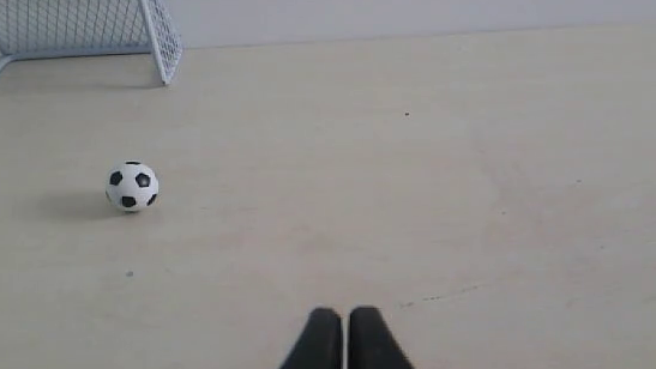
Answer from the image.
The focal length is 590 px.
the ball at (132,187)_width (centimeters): 3.4
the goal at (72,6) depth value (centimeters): 62.3
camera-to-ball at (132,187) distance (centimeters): 41.1
